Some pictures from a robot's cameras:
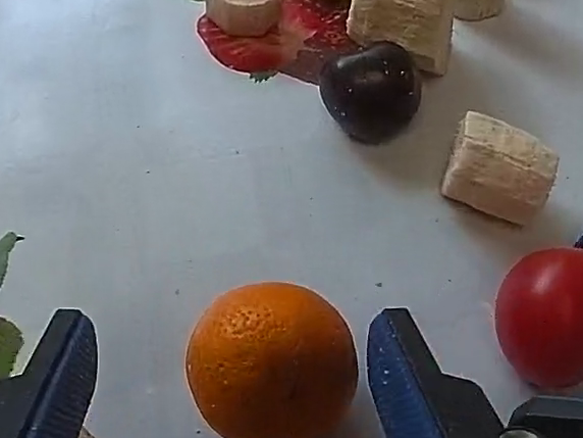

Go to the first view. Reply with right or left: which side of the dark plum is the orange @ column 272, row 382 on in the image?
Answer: Left.
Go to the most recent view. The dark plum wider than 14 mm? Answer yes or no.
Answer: Yes.
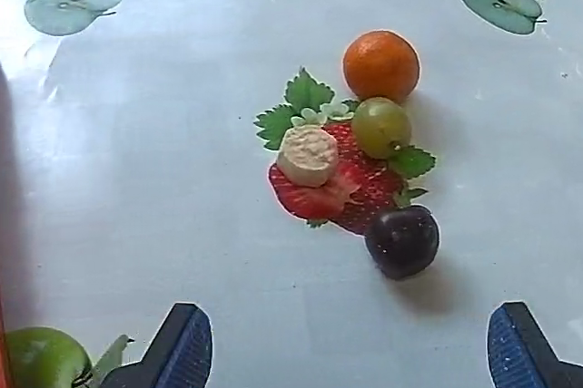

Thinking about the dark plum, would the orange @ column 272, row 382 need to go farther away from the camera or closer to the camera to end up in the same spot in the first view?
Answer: Farther.
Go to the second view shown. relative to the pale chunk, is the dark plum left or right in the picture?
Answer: Right.
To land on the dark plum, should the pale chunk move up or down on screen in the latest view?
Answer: Down.
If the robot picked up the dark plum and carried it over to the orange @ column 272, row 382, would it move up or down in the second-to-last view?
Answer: Down.
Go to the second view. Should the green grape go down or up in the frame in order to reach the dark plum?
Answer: Down.
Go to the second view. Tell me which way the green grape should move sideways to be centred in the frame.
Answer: Left.
